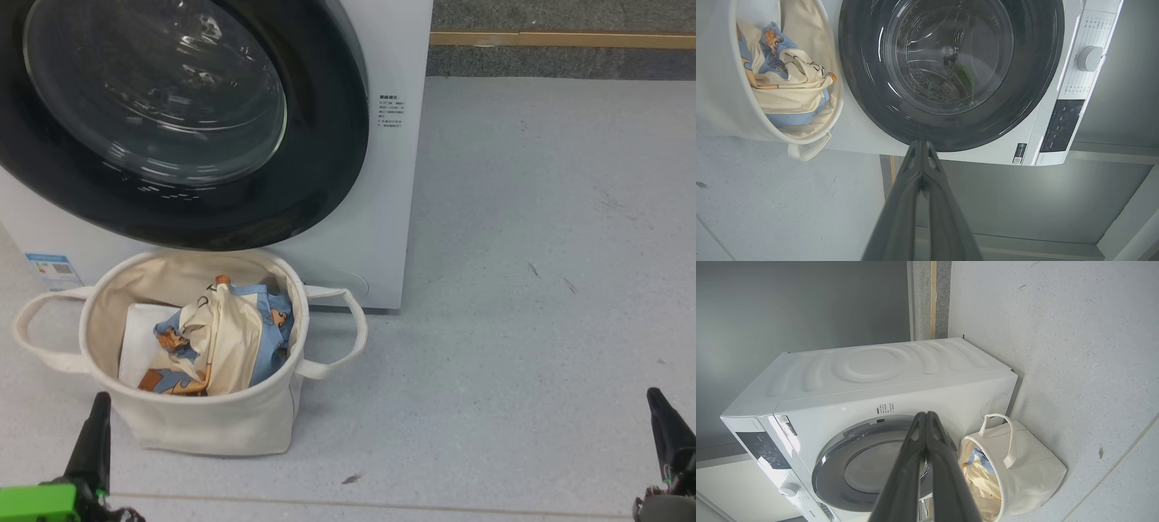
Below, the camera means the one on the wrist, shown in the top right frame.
Input: Which is at a greater distance from the camera, the dark panel at x=1061, y=124 or the dial at x=1090, y=58? Reply in plain English.
Output: That would be the dark panel.
Input: Find the true width of the dial at x=1090, y=58. Reply in plain English.
Output: Approximately 5 centimeters.
